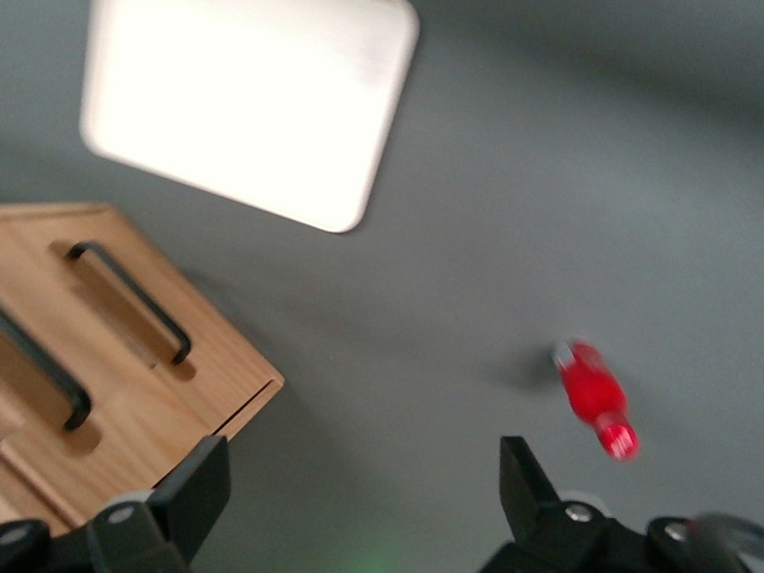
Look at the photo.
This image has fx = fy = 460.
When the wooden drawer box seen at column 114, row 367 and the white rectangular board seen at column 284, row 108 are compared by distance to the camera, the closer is the wooden drawer box.
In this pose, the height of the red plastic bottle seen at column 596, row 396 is 19 cm.
